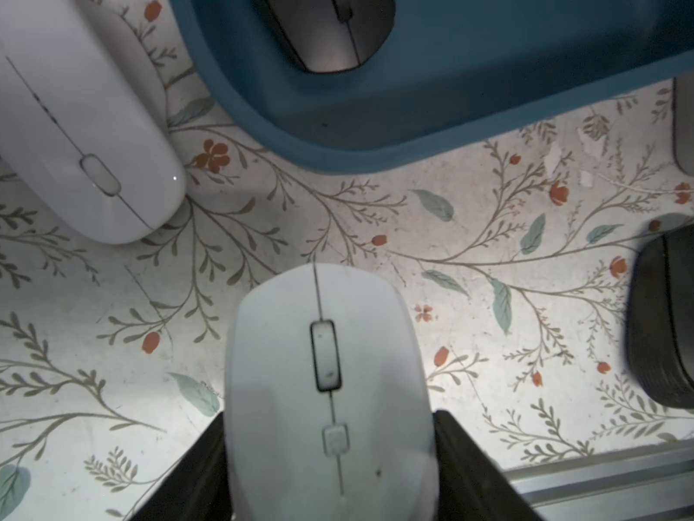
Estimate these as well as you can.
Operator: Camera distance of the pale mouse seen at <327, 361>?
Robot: 7.7 centimeters
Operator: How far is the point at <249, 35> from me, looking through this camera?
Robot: 13.6 centimeters
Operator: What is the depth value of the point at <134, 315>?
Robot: 13.9 centimeters
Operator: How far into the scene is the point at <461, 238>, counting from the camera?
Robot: 16.5 centimeters
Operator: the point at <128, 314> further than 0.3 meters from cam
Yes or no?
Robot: no
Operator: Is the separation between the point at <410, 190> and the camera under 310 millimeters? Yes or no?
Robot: yes
